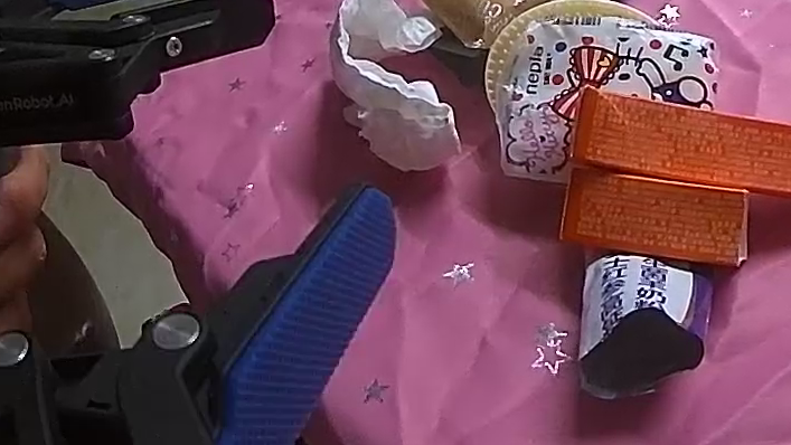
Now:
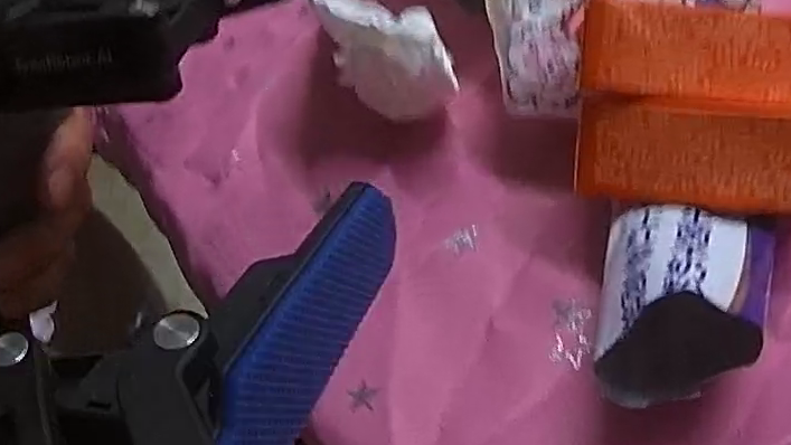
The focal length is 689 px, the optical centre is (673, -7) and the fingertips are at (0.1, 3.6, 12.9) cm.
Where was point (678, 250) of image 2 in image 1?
[643, 283]
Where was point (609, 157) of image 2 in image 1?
[589, 215]
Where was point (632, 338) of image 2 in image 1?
[611, 341]
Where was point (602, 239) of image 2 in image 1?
[579, 277]
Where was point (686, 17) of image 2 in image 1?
[656, 111]
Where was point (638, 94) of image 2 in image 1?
[615, 168]
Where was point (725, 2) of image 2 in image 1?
[686, 100]
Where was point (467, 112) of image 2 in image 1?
[463, 171]
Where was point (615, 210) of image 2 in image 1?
[589, 257]
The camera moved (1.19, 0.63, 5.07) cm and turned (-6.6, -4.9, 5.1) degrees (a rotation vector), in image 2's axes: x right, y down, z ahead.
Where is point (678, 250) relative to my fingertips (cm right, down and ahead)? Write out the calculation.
Same point in image 1: (643, 283)
Lens distortion: too large to triangulate
Estimated depth ~ 13.0 cm
Right of the camera ~ 0.1 cm
Down from the camera ~ 5.1 cm
From the fingertips = (right, down, depth) - fingertips = (0.1, 5.1, 13.0) - (0.1, 3.6, 12.9) = (0.0, 1.5, 0.1) cm
Would the fingertips close on that exact spot? maybe
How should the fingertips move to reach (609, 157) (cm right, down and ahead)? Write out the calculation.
Same point in image 1: (589, 215)
Lens distortion: small
Corrected for the turn = (589, 215) rotated by (6.6, 4.9, -5.1) degrees = (666, 133)
Disparity in x = 666 - 609 = 57 px
Pixels from centre = 666 - 673 = -7 px
Depth = (focal length * move right - pixels from centre * move ahead) / disparity = (689 * 1.19 - (-7) * 5.07) / 57 = (819.91 - (-35.49)) / 57 = 855.4 / 57 = 15.0 cm
Right of the camera = (x - centre x) * depth / focal length = (609 - 673) * 15.0 / 689 = -1.4 cm
Down from the camera = (y - centre y) * depth / focal length = (157 - (-7)) * 15.0 / 689 = 3.6 cm
From the fingertips = (right, down, depth) - fingertips = (-1.4, 3.6, 15.0) - (0.1, 3.6, 12.9) = (-1.5, 0.0, 2.1) cm
Would the fingertips close on that exact spot? no
